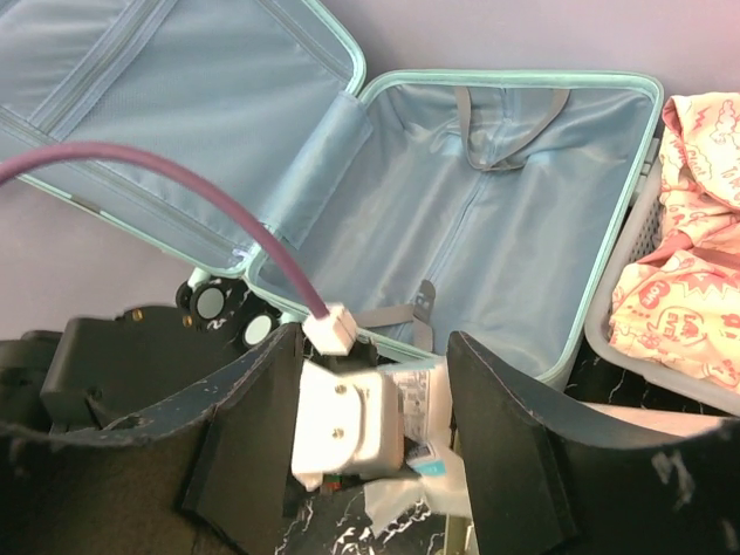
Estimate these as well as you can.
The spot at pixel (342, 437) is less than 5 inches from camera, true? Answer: no
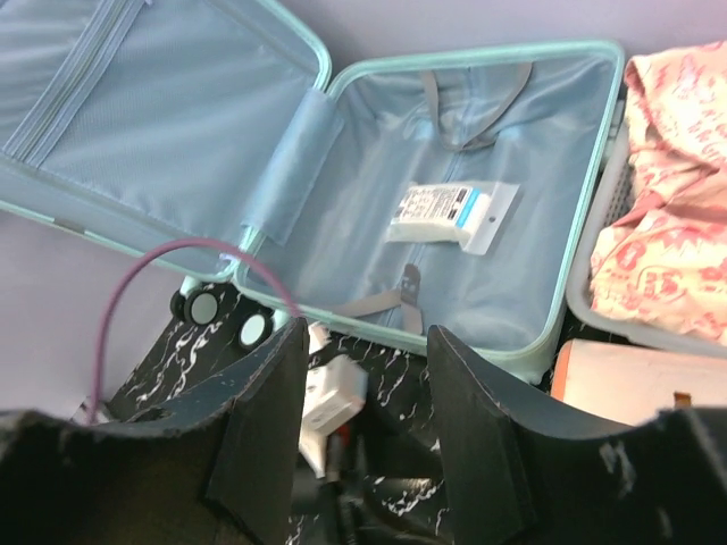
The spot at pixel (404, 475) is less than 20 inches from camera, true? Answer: yes
